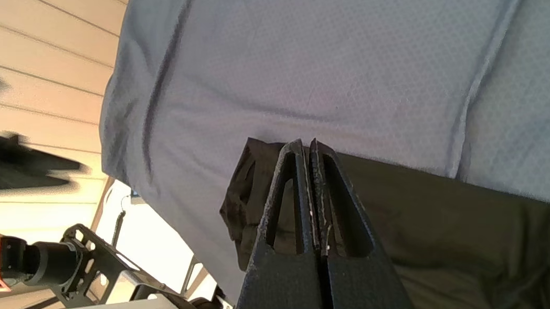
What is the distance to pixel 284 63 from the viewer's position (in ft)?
1.531

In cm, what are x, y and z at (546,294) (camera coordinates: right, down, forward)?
(22.3, 11.5, 27.0)

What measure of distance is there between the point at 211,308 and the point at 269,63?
1.373ft

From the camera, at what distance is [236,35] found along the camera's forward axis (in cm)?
51.9

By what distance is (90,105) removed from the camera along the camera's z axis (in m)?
1.361

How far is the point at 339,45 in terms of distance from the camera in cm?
42.6

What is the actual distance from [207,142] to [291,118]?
0.143m

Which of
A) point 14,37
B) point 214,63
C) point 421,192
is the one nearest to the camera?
point 421,192

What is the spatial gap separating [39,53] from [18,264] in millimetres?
881

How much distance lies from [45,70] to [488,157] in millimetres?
1363

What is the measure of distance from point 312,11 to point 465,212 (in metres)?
0.312

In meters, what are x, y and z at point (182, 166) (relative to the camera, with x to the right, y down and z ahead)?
(-0.146, 0.019, 0.534)

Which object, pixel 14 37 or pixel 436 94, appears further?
pixel 14 37

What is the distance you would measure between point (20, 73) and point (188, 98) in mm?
932

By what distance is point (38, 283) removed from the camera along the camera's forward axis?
595mm

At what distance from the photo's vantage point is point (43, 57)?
116.8cm

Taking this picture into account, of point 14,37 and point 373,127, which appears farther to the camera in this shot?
point 14,37

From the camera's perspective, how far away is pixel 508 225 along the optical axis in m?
0.291

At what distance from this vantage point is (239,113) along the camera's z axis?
493 mm

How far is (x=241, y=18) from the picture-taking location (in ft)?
1.702

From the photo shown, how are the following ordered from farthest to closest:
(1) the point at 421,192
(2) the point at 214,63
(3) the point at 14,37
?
(3) the point at 14,37 → (2) the point at 214,63 → (1) the point at 421,192

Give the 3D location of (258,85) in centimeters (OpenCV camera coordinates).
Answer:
(-2.3, -9.9, 48.4)

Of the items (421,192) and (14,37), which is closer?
(421,192)
